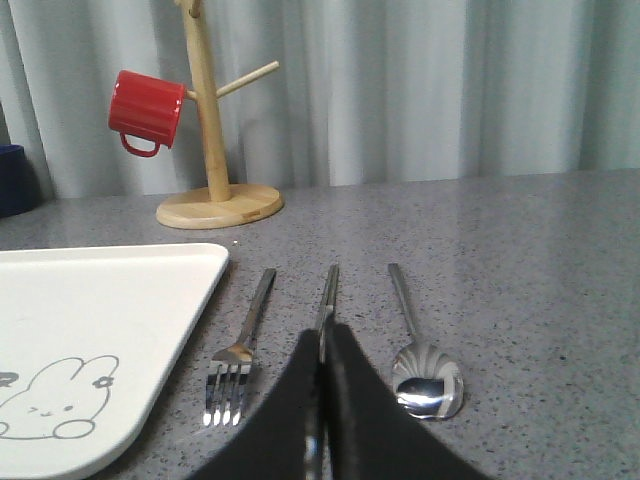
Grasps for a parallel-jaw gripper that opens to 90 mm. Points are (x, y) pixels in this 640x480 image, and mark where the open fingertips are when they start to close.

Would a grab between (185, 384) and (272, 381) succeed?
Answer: Yes

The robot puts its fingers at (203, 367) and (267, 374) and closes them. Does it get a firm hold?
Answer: Yes

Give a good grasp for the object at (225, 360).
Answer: [[189, 380], [272, 374]]

